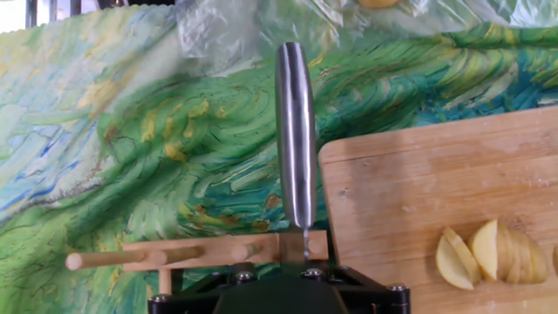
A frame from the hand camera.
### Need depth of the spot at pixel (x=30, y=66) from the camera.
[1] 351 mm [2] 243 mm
[1] 351 mm

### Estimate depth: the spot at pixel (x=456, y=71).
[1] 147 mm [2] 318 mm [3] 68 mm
[2] 318 mm

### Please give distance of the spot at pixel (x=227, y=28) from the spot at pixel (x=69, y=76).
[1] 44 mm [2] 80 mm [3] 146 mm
[3] 146 mm

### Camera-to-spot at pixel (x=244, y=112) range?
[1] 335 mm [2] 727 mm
[1] 335 mm

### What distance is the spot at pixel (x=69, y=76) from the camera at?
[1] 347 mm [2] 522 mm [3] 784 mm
[1] 347 mm

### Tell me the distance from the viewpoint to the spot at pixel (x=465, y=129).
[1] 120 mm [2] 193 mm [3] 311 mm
[3] 311 mm

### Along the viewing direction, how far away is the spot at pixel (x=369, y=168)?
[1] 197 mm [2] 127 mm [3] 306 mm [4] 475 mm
[3] 306 mm

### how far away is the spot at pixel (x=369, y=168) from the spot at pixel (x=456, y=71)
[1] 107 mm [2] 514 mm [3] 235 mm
[1] 107 mm

